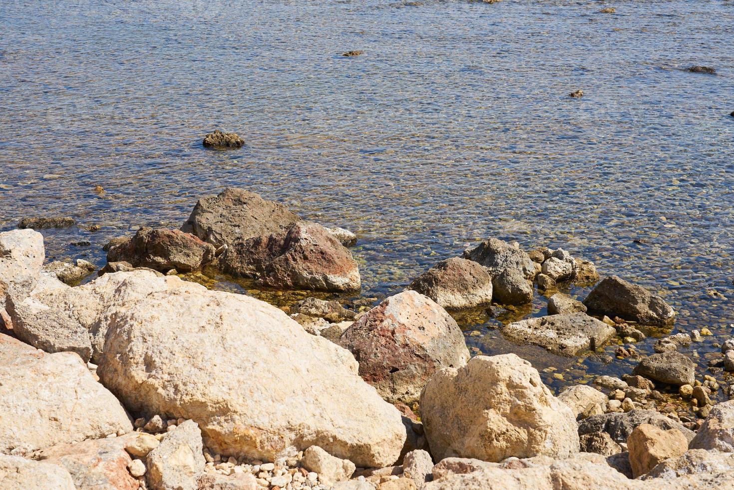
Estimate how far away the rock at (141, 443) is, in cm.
655.9
